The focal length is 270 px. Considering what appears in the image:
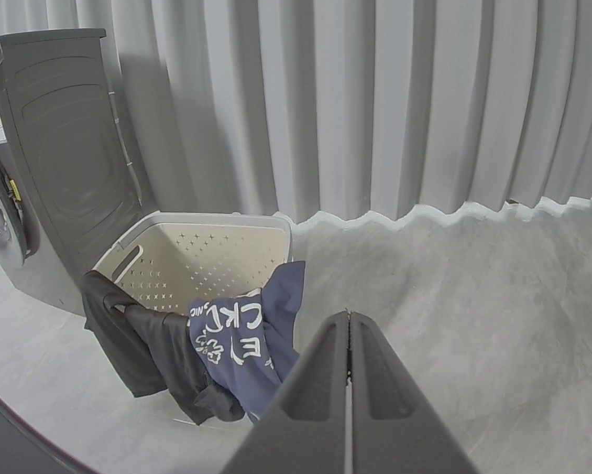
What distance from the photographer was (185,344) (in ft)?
1.428

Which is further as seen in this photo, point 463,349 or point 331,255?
point 331,255

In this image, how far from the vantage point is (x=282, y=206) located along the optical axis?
1160mm

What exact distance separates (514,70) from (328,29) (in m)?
0.692

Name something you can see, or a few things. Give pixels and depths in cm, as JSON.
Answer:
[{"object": "navy garment", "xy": [253, 340], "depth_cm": 38.1}]

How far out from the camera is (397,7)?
60.9 cm

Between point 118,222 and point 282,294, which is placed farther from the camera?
point 118,222

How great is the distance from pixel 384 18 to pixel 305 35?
269 mm

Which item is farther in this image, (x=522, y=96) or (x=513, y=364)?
(x=522, y=96)

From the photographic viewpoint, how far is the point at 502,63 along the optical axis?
2.179 ft

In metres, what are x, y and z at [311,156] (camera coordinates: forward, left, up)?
(0.999, -0.055, 0.299)

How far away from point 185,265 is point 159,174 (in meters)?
0.585

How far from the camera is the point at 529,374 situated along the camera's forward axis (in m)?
0.512

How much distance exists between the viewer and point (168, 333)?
43.6 centimetres

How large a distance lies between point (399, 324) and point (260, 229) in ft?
1.500

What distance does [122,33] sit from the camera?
0.747m

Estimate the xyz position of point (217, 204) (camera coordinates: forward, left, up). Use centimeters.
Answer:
(116.3, 33.6, 13.0)

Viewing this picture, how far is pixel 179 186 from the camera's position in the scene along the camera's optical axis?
1.155m
